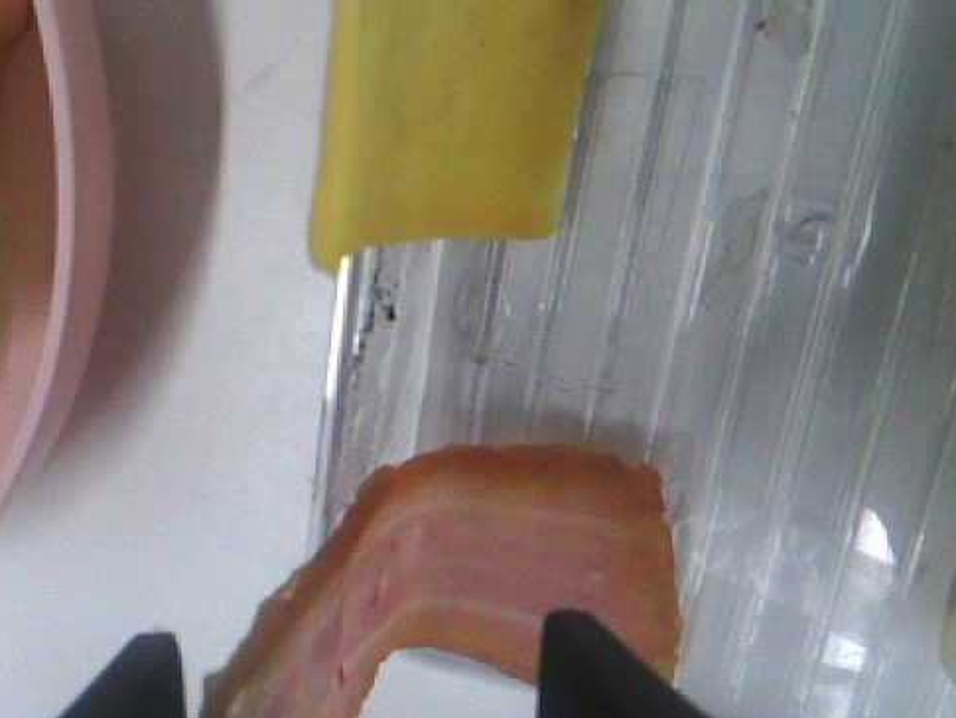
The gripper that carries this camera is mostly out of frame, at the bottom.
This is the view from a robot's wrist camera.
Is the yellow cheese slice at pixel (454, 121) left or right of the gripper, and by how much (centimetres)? 1.7 centimetres right, approximately.
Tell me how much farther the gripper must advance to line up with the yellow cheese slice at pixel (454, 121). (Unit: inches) About 1.8 inches.
